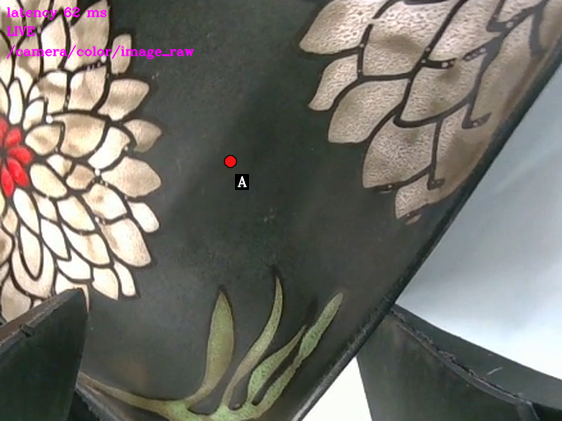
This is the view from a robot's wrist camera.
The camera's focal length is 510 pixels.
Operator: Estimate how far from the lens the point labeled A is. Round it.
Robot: 0.15 m
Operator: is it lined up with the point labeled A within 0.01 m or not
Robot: no
